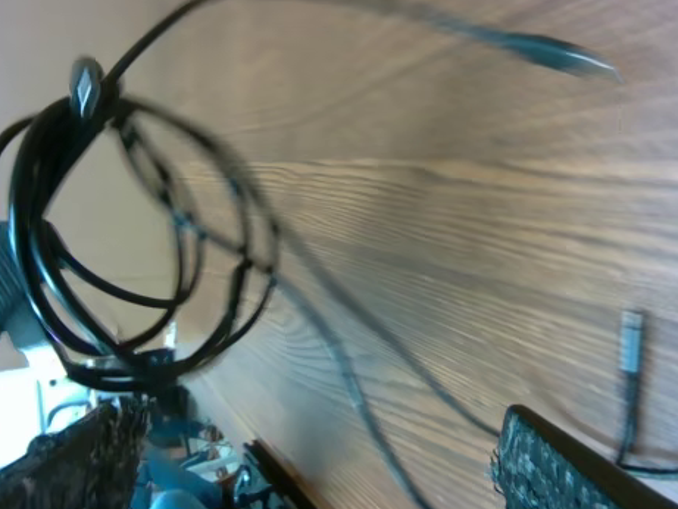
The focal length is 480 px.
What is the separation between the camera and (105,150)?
2.821 ft

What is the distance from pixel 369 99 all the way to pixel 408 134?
0.187 feet

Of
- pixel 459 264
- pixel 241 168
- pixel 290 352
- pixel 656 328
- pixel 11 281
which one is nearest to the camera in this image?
pixel 11 281

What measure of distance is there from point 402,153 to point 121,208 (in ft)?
2.31

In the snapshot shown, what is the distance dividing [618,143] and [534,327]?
0.354 feet

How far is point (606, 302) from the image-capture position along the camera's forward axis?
0.24 meters

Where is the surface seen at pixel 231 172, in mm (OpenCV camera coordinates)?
(-144, -109, 636)

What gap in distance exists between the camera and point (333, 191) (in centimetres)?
43.8

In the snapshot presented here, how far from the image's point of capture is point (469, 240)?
1.020 ft

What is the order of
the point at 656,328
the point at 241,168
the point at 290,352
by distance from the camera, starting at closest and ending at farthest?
1. the point at 656,328
2. the point at 290,352
3. the point at 241,168

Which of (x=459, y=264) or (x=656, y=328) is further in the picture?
(x=459, y=264)

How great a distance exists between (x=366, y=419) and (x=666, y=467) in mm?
239

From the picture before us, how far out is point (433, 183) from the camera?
334 millimetres

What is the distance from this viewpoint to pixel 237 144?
61.5 centimetres

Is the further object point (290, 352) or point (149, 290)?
point (149, 290)

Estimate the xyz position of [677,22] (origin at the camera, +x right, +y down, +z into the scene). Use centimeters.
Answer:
(14.6, -10.0, 20.8)

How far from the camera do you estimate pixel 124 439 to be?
0.09 meters

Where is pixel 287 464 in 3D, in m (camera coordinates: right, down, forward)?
(-0.061, 0.248, 0.563)

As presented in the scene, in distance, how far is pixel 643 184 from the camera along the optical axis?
8.80 inches

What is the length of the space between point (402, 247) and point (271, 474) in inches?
13.96

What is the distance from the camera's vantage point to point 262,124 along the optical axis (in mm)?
548

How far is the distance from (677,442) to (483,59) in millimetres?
227
